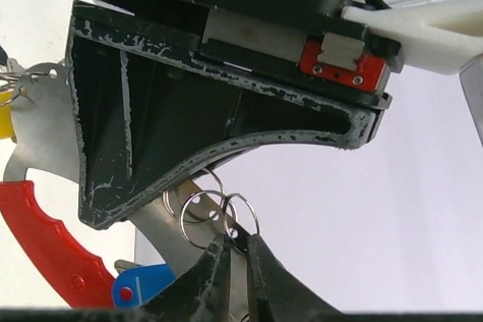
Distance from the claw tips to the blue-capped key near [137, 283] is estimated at 5.3 cm.
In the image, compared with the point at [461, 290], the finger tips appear higher.
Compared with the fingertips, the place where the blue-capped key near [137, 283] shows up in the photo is lower.
